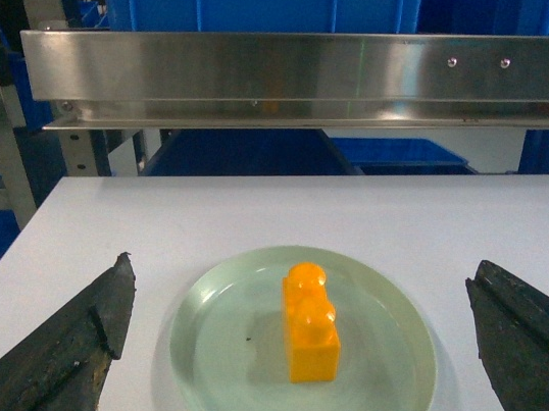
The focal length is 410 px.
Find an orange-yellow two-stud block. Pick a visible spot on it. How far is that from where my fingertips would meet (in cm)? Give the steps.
Where the fingertips would meet: at (297, 283), depth ≈ 10.0 cm
Orange-yellow two-stud block: at (312, 323), depth ≈ 25.7 cm
Ahead = object depth − fingertip depth = 25.7 − 10.0 = 15.7 cm
Right of the fingertips ≈ 2.3 cm
Down from the fingertips ≈ 6.1 cm
Total distance = √(ahead² + right² + down²) = √(15.7² + 2.3² + 6.1²) = 17.0 cm
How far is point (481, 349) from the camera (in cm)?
9.6
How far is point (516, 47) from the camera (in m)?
0.42
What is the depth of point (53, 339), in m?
0.07
